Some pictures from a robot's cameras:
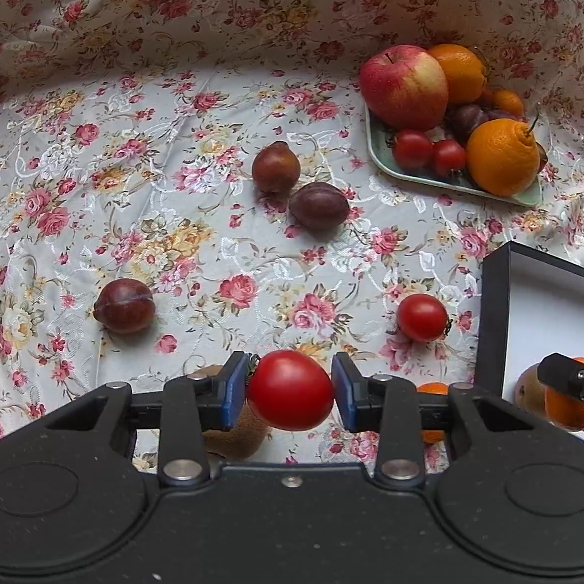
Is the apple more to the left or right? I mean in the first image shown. Right.
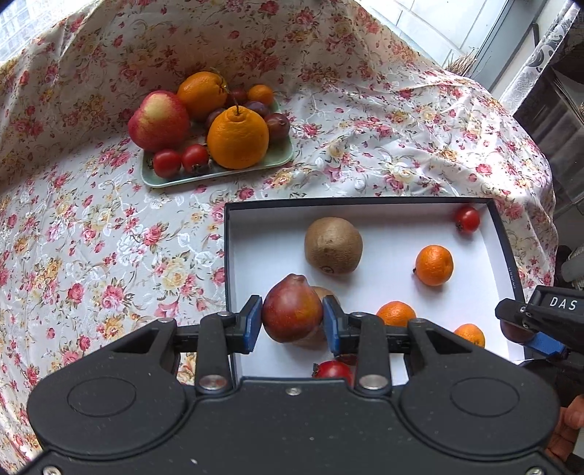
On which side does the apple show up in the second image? Left.
